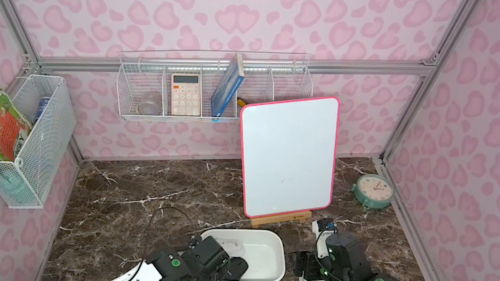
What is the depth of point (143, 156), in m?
1.274
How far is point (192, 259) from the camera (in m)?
0.613
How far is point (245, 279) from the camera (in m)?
0.919
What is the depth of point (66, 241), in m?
1.009
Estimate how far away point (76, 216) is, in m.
1.070
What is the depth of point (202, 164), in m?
1.217
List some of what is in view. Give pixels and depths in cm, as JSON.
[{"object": "pink framed whiteboard", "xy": [289, 148], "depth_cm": 90.6}, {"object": "mint green alarm clock", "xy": [372, 191], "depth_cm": 109.0}, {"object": "wooden whiteboard stand", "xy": [293, 217], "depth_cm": 99.8}]
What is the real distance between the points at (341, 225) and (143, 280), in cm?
73.7
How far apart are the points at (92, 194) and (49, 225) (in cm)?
16.9
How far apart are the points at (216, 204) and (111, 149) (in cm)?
48.1
